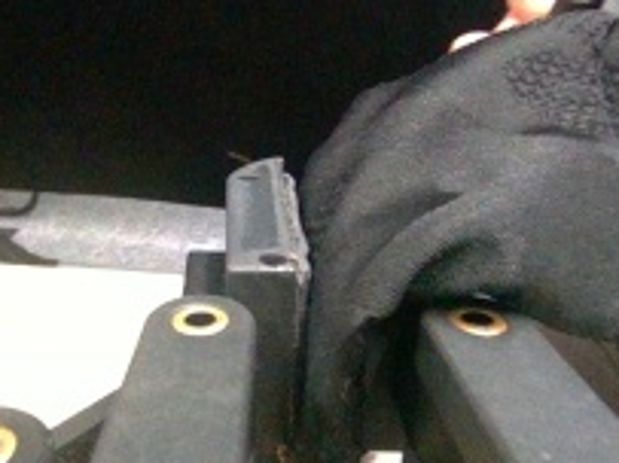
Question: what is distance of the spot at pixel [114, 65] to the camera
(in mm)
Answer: 1247

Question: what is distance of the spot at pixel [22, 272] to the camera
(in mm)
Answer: 540

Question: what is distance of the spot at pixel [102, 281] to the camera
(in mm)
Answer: 530

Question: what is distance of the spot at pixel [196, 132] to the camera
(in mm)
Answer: 1311

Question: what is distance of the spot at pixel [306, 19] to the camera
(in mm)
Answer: 1140

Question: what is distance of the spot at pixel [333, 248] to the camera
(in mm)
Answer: 86

